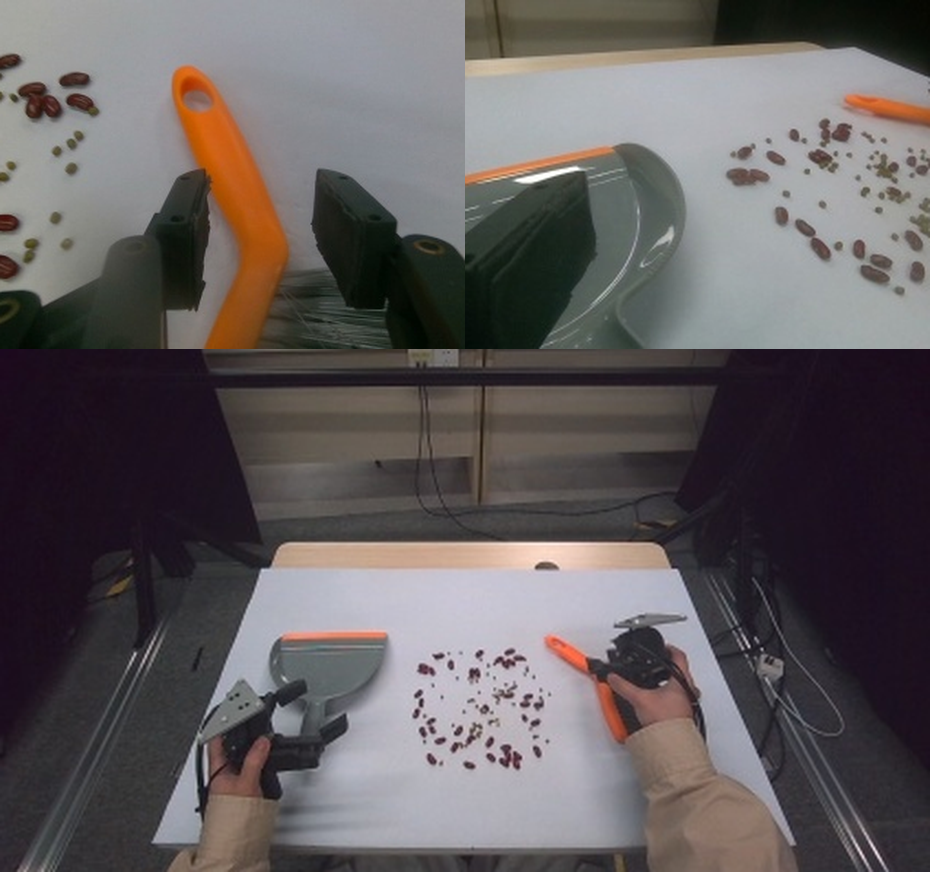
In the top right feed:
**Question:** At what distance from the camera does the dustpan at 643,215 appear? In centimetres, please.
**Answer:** I'd estimate 23.4 cm.

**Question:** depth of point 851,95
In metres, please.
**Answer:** Depth: 0.422 m.

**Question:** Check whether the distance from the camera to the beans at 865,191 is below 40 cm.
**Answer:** Yes

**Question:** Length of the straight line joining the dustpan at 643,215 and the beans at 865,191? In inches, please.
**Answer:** I get 6.4 in.

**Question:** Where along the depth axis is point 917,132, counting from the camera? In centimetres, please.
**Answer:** It's roughly 39.6 cm from the lens.

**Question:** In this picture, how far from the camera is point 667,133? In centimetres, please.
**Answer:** Point 667,133 sits about 32.1 cm away.

